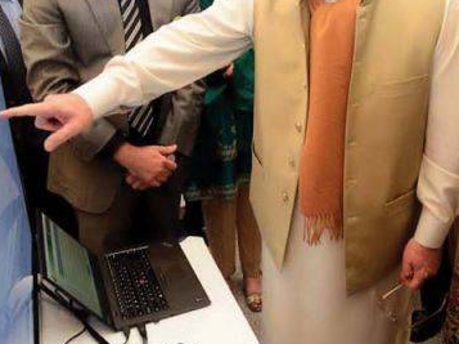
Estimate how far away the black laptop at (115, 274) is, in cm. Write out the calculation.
Opposite edges: (39, 263), (209, 298)
Physical span: about 32.9 cm
Span in the image = sqrt((209 - 39)^2 + (298 - 263)^2) = 174 px
Focal length: about 530 px
Distance = focal length * physical span / span in the image = 530 * 32.9 / 174 = 100.2 cm
